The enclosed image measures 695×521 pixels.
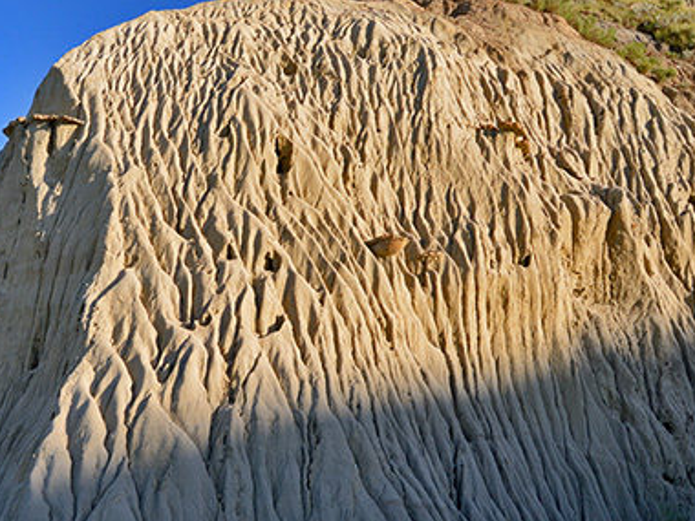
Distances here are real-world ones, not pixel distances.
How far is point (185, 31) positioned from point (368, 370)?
938 centimetres

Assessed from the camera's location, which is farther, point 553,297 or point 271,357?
point 553,297

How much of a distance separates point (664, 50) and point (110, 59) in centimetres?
1910

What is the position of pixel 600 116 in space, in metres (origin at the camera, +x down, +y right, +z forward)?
(-3.75, 6.52, 19.24)

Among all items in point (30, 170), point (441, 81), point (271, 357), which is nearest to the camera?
point (271, 357)

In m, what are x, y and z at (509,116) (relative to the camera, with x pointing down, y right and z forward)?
(-3.54, 3.89, 17.78)

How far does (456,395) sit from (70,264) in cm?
780

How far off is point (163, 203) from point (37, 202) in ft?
9.12

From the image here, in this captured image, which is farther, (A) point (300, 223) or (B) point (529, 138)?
(B) point (529, 138)

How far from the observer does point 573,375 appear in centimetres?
1507

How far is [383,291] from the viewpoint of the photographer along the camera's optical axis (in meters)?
13.1

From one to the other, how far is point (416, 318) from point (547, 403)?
3.54 metres

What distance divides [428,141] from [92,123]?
7.33 m

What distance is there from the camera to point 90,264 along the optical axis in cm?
1186

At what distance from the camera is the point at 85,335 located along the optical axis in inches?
423

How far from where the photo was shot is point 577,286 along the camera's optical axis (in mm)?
16298

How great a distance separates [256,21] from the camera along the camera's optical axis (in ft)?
55.8

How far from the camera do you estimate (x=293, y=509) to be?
10090 millimetres

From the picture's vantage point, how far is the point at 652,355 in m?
16.3

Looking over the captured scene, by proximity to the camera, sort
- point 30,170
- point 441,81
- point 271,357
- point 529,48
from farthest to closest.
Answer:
point 529,48
point 441,81
point 30,170
point 271,357

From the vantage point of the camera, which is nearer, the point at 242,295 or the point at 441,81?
the point at 242,295

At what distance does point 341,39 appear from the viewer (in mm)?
16753

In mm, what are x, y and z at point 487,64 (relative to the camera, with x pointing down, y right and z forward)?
(-5009, 3484, 18534)
